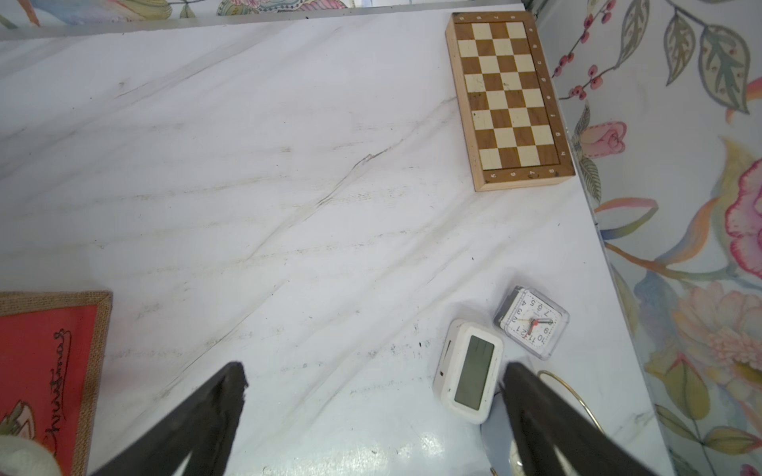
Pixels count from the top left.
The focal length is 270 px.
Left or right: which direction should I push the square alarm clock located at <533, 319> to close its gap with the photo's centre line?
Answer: Left
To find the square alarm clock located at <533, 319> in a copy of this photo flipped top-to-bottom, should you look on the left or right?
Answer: Right
